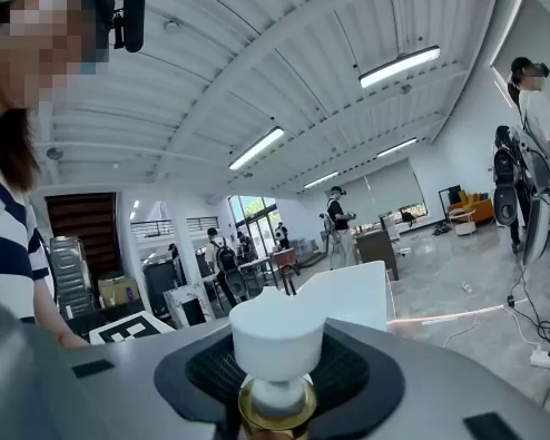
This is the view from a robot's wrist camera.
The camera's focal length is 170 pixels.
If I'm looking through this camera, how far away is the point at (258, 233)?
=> About 189.4in.
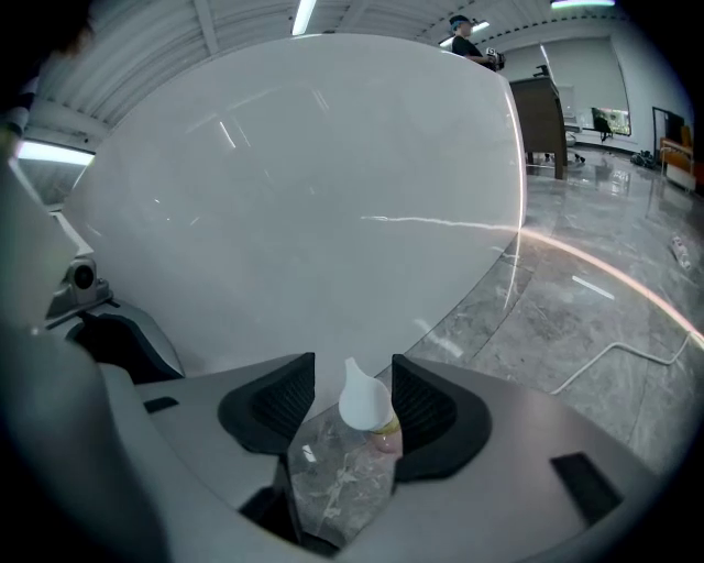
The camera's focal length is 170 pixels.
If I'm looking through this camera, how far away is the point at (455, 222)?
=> About 11.2in.
